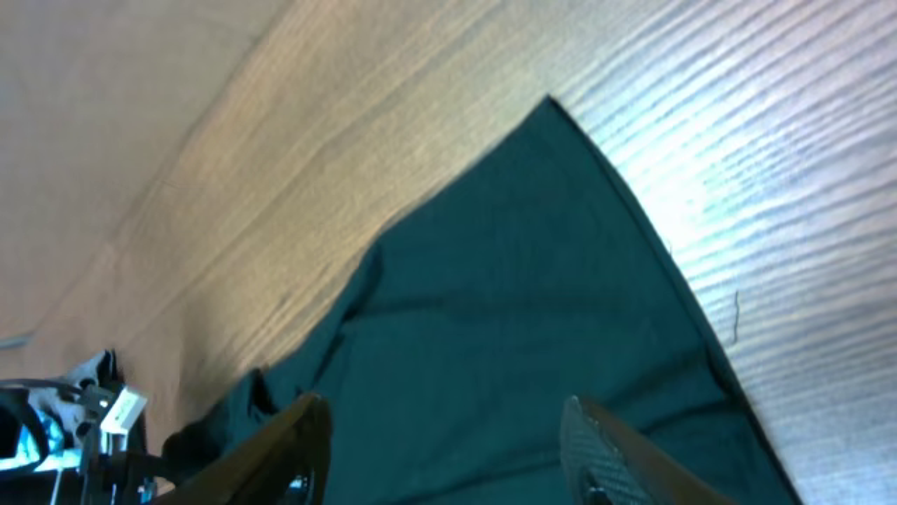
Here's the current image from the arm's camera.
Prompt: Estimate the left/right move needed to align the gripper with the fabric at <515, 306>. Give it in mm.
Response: right 49 millimeters

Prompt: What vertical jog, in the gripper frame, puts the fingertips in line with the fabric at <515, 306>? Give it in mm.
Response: down 101 millimeters

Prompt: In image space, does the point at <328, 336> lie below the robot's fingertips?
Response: no

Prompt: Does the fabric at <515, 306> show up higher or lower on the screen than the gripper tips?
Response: higher

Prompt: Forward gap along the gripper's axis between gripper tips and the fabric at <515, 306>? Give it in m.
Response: around 0.210 meters

